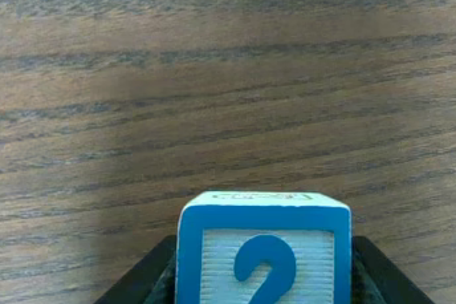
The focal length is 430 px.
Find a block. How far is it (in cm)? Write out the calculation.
Pixel: (264, 242)
Opposite edges: (176, 267), (350, 267)
Apparent size = 350 - 176 = 174 px
Real size ~ 3.0 cm
Depth = focal length * real size / apparent size = 430 * 3.0 / 174 = 7.4 cm
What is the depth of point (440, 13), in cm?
11.4
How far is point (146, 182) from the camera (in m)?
0.105
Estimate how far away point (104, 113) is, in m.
0.107
